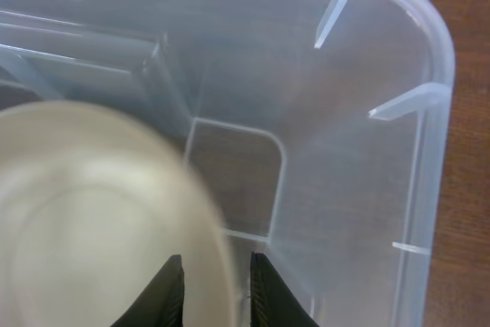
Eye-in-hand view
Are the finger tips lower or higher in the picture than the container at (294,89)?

In the picture, the finger tips appear lower than the container at (294,89).

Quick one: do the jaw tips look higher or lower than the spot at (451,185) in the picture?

In the picture, the jaw tips appear lower than the spot at (451,185).

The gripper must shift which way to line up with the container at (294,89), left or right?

Right, I think.

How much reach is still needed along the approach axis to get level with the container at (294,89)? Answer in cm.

That'd be 15.3 cm.

